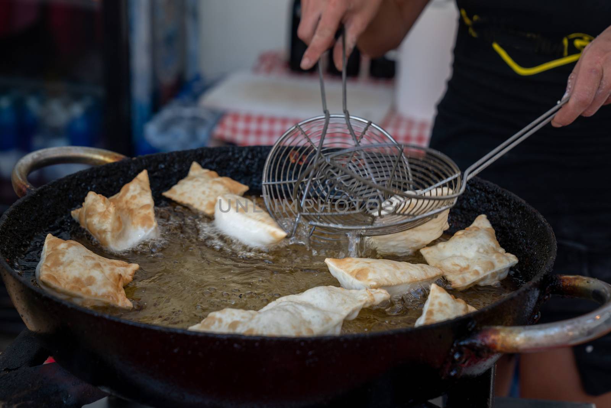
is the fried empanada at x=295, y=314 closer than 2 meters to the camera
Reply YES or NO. YES
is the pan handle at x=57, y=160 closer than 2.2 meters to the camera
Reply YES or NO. YES
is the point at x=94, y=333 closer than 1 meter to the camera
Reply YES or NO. YES
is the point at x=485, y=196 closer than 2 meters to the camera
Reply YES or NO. YES
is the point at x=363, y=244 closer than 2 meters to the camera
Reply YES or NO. YES
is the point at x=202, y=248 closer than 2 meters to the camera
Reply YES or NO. YES
